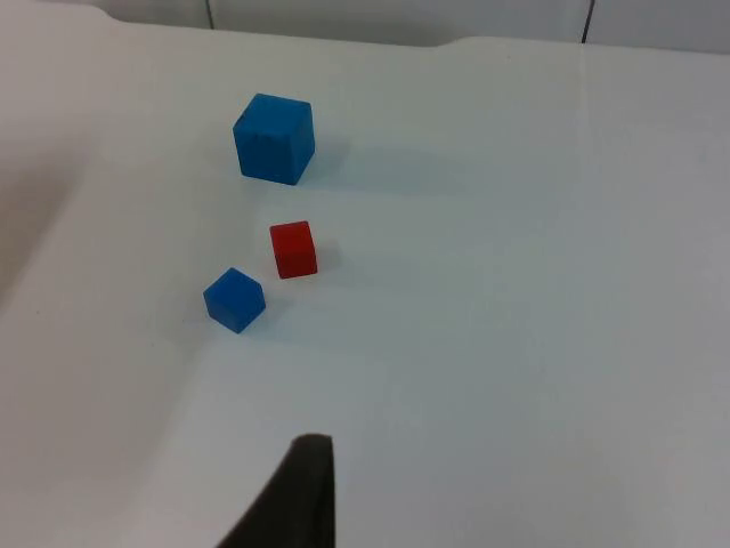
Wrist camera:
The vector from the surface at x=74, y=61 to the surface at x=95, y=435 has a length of 463mm.
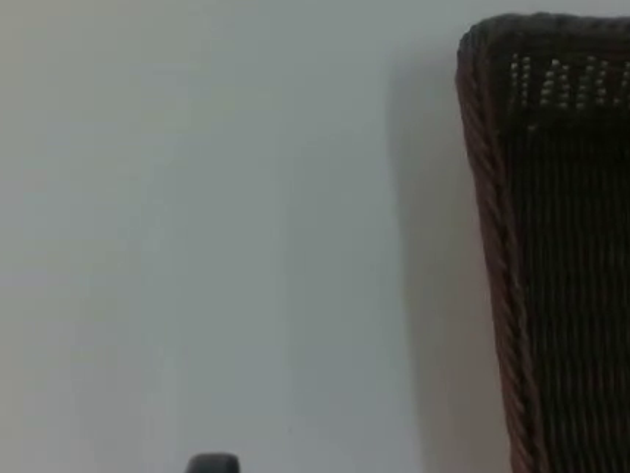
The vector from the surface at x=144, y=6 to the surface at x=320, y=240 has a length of 191mm.
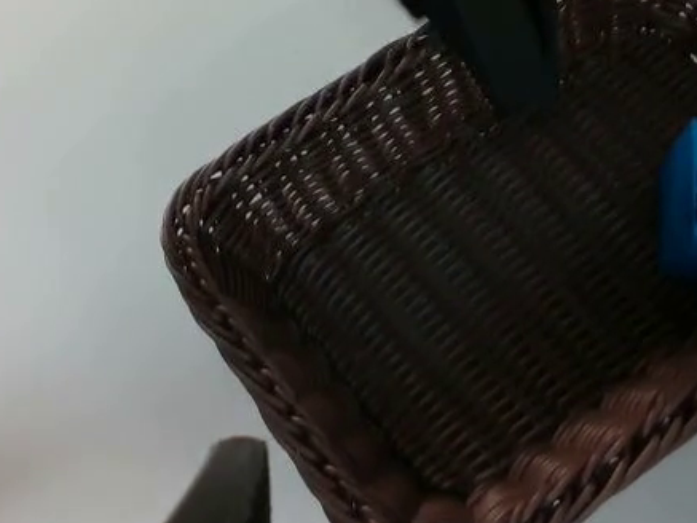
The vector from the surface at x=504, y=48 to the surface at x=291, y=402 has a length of 151mm.
